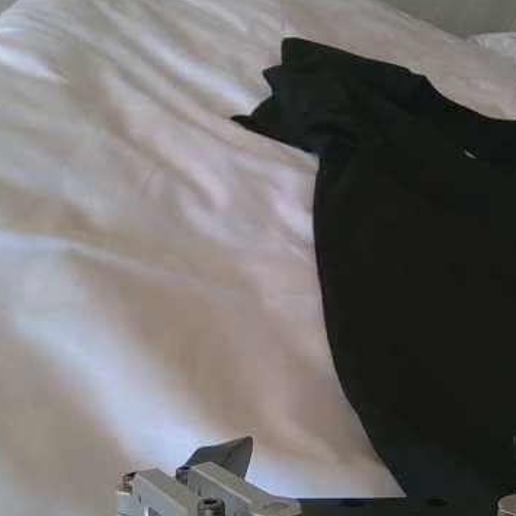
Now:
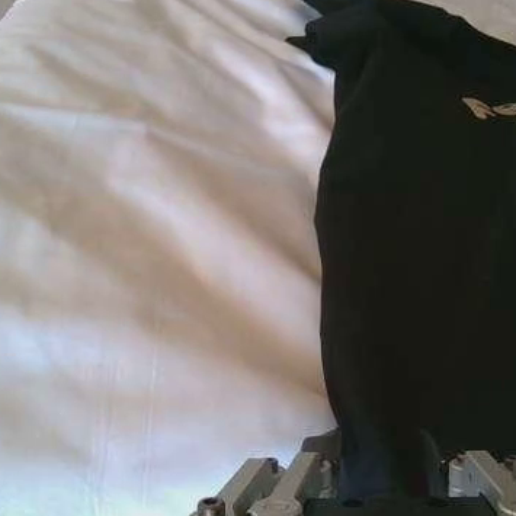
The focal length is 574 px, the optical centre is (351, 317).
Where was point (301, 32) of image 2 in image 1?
[250, 110]
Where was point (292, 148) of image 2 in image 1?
[243, 258]
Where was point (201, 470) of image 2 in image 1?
out of view
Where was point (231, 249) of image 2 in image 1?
[164, 409]
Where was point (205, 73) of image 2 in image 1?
[145, 167]
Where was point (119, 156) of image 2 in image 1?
[30, 284]
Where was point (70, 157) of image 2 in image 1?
out of view
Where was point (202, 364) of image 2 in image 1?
out of view
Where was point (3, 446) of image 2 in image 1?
out of view
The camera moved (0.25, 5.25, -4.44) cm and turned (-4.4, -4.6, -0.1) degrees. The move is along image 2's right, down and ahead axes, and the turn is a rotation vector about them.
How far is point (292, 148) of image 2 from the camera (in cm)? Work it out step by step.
Same point in image 1: (243, 258)
Lens distortion: small
Without the rotation = (243, 258) rotated by (4.4, 4.6, 0.1) degrees = (289, 214)
Shift in y = 214 − 148 = 66 px
Pixels from centre = 214 − 317 = -103 px
Depth = (focal length × move down − pixels from centre × move ahead) / shift = (574 × 5.25 − (-103) × (-4.44)) / 66 = (3013.5 − 457.32) / 66 = 2556.18 / 66 = 38.7 cm
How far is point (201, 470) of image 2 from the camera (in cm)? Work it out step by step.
Same point in image 1: out of view, so can't triangulate
Depth by eye ≈ 20.2 cm
